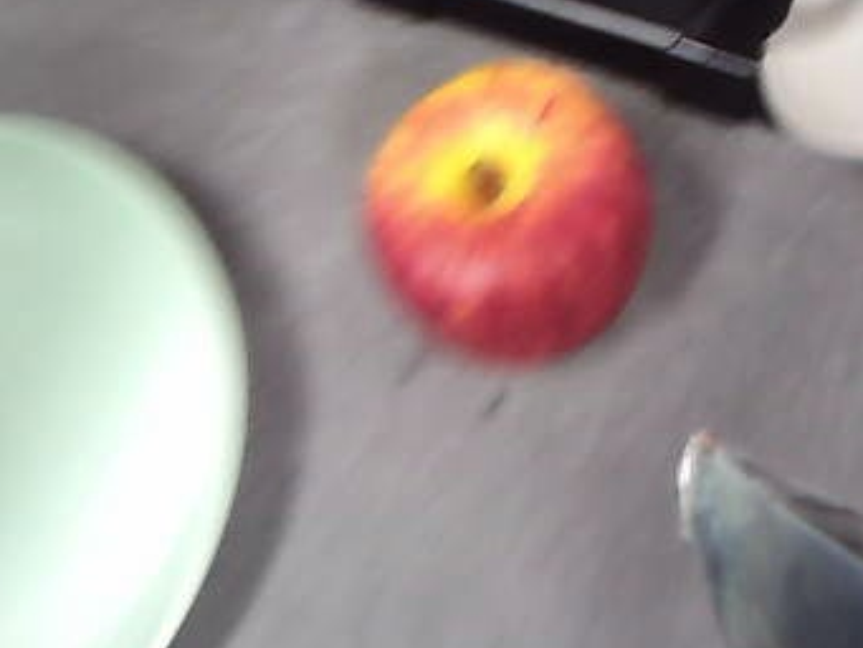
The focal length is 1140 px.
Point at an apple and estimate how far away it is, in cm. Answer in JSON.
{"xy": [509, 198], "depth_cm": 26.5}
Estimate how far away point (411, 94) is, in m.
0.354
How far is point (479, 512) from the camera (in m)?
0.299
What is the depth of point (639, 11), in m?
0.331
